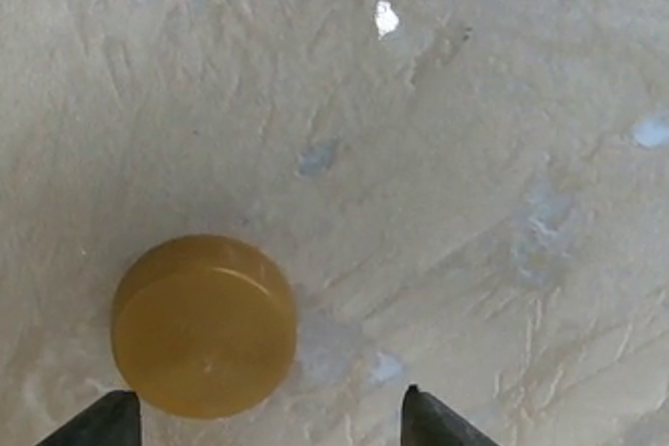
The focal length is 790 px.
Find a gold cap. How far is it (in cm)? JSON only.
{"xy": [203, 311], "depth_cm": 16.3}
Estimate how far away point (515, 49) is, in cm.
15.1
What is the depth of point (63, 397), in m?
0.18
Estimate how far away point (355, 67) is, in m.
0.15
